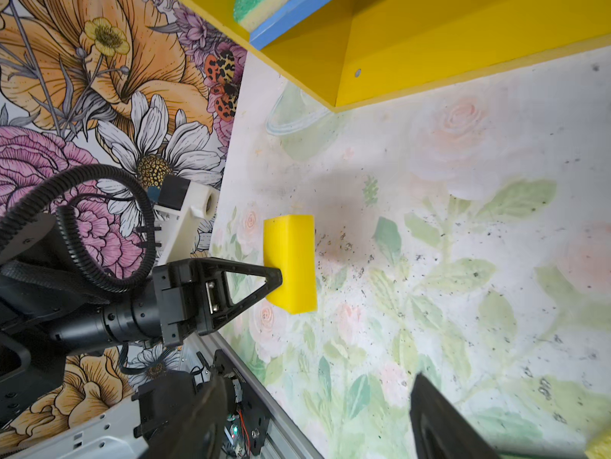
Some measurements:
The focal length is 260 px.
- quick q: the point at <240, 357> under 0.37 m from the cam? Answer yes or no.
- No
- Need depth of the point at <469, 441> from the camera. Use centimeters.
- Roughly 6 cm.
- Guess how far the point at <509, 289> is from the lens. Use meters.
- I'd say 0.19 m.
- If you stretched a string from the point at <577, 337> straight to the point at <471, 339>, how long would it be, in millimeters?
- It comes to 65 mm.
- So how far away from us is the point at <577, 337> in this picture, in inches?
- Maybe 6 in.
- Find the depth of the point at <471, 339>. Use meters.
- Around 0.20 m.
